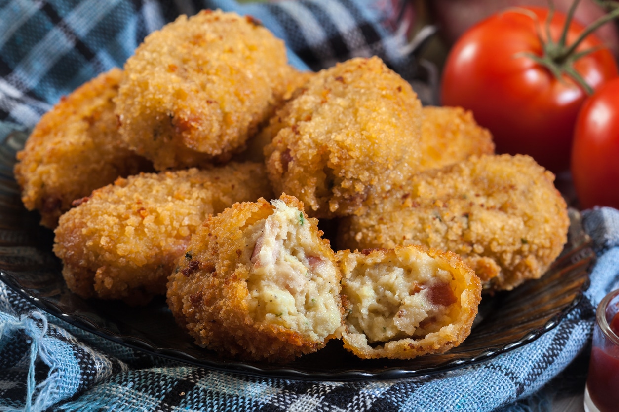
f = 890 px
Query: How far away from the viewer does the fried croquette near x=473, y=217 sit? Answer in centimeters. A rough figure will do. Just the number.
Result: 26
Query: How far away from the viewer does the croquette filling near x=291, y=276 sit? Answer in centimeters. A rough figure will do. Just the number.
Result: 21
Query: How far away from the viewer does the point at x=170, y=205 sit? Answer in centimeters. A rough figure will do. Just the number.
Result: 25
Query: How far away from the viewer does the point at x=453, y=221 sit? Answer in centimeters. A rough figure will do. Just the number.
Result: 26
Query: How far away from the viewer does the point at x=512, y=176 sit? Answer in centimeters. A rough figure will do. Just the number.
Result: 27
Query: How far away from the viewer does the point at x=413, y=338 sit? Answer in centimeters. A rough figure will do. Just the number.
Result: 22
